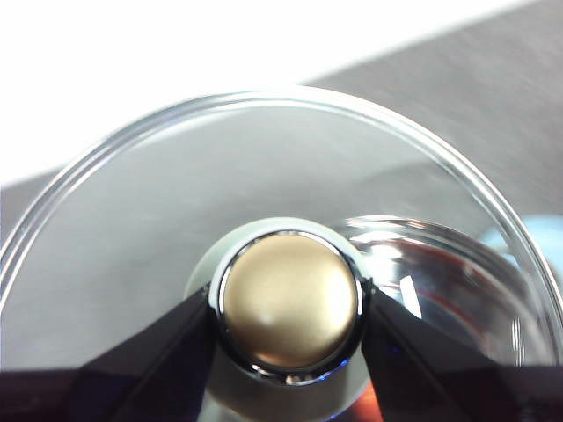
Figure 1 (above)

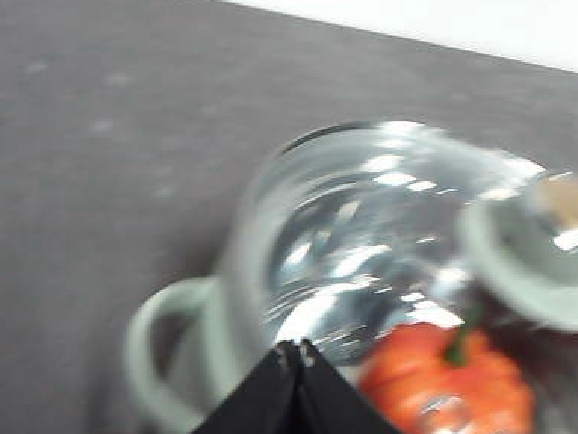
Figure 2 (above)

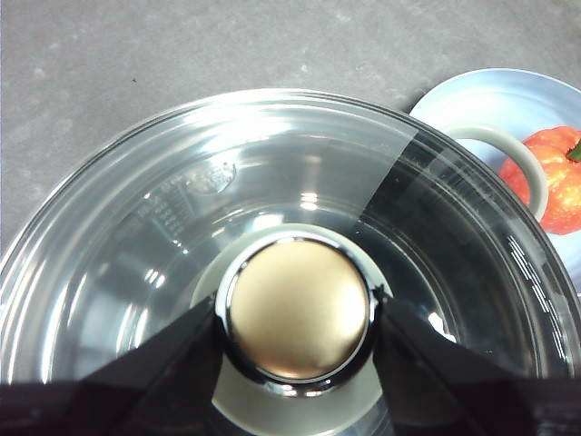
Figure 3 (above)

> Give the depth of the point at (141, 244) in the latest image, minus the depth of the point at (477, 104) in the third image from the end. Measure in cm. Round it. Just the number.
-48
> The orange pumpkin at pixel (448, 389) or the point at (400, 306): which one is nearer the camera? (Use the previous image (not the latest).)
orange pumpkin at pixel (448, 389)
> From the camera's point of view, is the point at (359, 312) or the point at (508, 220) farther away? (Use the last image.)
point at (508, 220)
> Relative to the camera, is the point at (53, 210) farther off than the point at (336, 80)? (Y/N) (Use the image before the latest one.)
N.
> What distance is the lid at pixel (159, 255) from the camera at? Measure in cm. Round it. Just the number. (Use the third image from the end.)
57
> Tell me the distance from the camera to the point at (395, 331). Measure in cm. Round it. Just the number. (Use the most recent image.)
10
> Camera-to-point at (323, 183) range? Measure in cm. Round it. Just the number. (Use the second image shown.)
34
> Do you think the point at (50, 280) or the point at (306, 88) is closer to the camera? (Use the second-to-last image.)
point at (50, 280)
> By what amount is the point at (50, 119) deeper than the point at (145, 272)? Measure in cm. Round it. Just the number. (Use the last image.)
16
